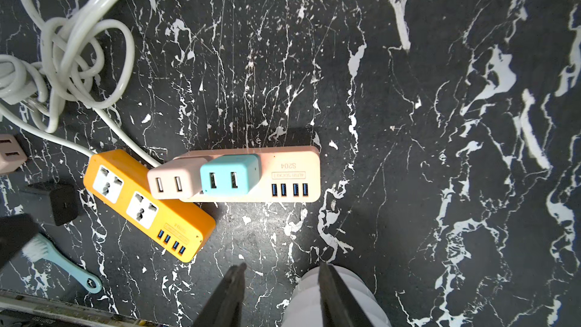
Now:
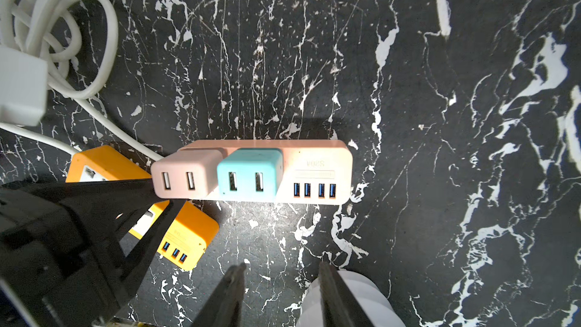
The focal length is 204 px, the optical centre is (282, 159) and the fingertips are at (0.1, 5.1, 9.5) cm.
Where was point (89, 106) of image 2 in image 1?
[106, 115]
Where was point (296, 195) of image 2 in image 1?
[274, 195]
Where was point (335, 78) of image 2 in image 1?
[315, 87]
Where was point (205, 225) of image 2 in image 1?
[202, 219]
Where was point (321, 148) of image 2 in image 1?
[292, 152]
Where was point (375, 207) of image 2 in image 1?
[356, 203]
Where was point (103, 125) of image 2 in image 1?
[116, 133]
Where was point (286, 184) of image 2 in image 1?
[265, 185]
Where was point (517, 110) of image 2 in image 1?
[476, 112]
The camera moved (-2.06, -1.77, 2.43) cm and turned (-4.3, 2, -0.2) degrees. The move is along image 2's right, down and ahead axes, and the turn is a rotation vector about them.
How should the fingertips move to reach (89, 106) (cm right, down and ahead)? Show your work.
Match in image 1: (106, 115)
Lens distortion: small
Without the rotation = (106, 115) rotated by (4.3, -2, 0.2) degrees = (90, 96)
Shift in y = 96 - 106 = -10 px
Pixels from centre = 96 - 159 = -63 px
Depth = (focal length * move down - pixels from centre * move ahead) / shift = (204 * (-1.77) - (-63) * 2.43) / (-10) = (-361.08 - (-153.09)) / (-10) = -207.99 / (-10) = 20.8 cm
Right of the camera ~ -19.7 cm
Down from the camera ~ -5.1 cm
Offset = (right, down, depth) - fingertips = (-19.7, -5.1, 20.8) - (0.1, 5.1, 9.5) = (-19.8, -10.2, 11.3) cm
Between the fingers? no
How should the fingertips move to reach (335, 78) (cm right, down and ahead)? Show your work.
Match in image 1: (315, 87)
Lens distortion: small
Without the rotation = (315, 87) rotated by (4.3, -2, 0.2) degrees = (309, 70)
Shift in x = 309 - 335 = -26 px
Pixels from centre = 309 - 282 = 27 px
Depth = (focal length * move right - pixels from centre * move ahead) / shift = (204 * (-2.06) - 27 * 2.43) / (-26) = (-420.24 - 65.61) / (-26) = -485.85 / (-26) = 18.7 cm
Right of the camera ~ 4.9 cm
Down from the camera ~ -6.9 cm
Offset = (right, down, depth) - fingertips = (4.9, -6.9, 18.7) - (0.1, 5.1, 9.5) = (4.8, -12.0, 9.2) cm
Between the fingers? no
